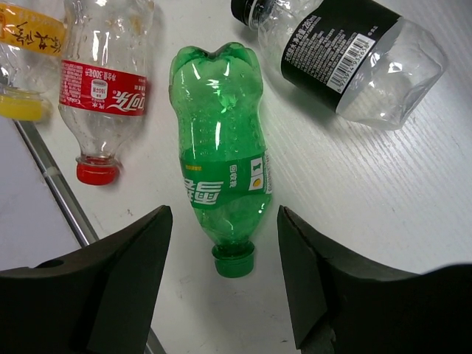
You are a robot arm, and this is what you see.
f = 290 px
(1) If a sideways scanning beam hits the green bottle near (215, 88) after the red-labelled bottle near (104, 82), is it travelling toward the left or right?
Solution: right
(2) In image coordinates where x increases rightward, what sign, positive or negative, does the horizontal displacement from the green bottle near (215, 88) to the red-labelled bottle near (104, 82) have?
Solution: negative
